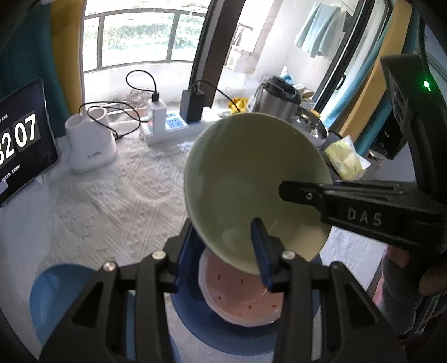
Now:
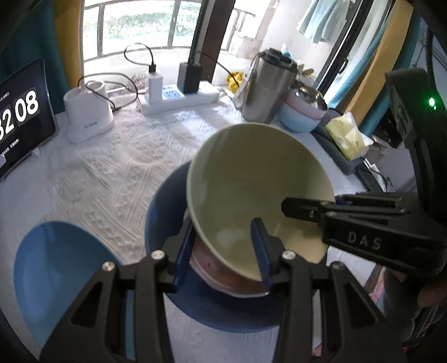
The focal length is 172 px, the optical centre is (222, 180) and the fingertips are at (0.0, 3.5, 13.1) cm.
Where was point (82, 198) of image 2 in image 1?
[92, 234]
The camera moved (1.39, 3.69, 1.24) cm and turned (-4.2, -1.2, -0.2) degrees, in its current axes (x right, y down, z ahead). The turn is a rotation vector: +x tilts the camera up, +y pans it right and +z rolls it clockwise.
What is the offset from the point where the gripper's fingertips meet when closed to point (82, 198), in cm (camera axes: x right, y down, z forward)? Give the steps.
Match in image 1: (92, 234)
Lens distortion: too large to triangulate
Depth ≈ 17.7 cm
Right of the camera ≈ -19.2 cm
Down from the camera ≈ 2.6 cm
From the fingertips = (right, down, depth) - fingertips = (-19.2, 2.6, 17.7) - (0.0, 3.5, 13.1) = (-19.2, -0.9, 4.6) cm
Would the fingertips close on that exact spot? no
